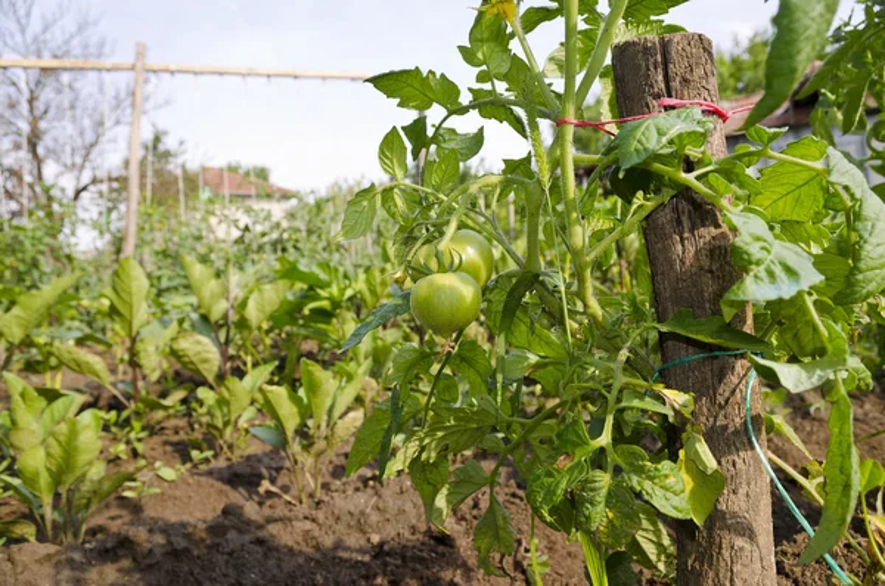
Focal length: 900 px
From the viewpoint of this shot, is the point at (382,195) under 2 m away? Yep.
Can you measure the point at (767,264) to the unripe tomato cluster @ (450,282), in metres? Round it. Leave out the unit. 0.25
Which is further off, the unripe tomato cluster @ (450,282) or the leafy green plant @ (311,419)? leafy green plant
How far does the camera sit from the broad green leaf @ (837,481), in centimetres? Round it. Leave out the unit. 68
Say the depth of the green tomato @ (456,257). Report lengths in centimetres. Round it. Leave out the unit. 79
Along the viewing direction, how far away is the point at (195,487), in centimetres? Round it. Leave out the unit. 154
